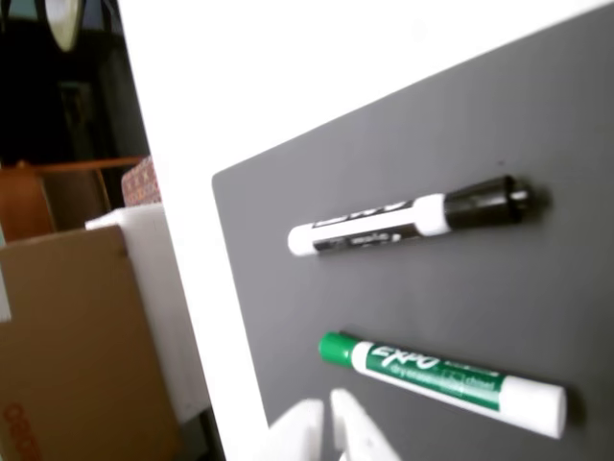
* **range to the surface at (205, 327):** 359 mm
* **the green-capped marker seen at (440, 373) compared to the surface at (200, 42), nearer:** the green-capped marker seen at (440, 373)
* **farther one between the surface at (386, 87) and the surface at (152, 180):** the surface at (152, 180)
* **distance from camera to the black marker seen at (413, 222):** 141 mm
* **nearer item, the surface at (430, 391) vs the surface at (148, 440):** the surface at (430, 391)
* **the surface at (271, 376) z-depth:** 282 mm
